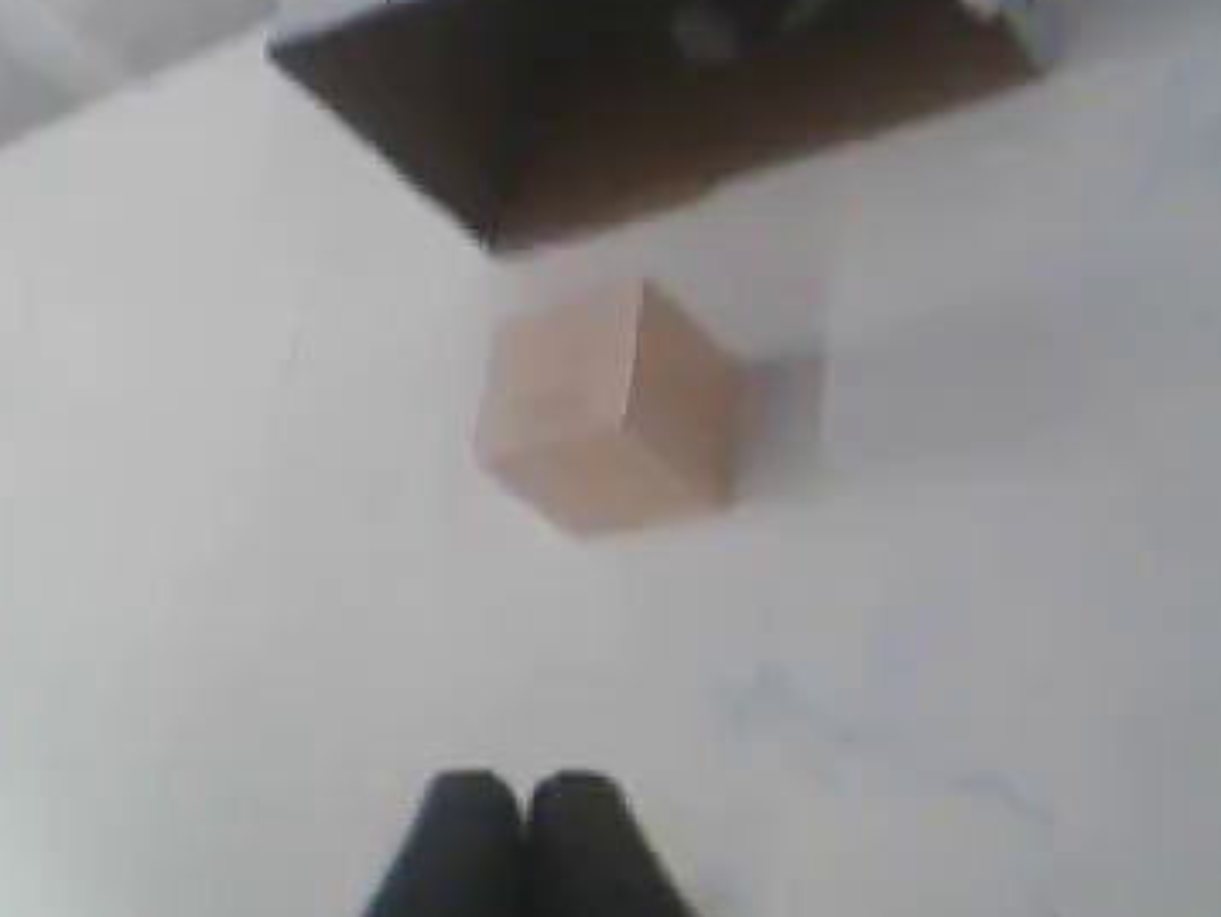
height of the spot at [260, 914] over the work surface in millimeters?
0
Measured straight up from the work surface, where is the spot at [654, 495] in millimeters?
17
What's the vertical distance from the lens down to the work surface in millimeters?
412
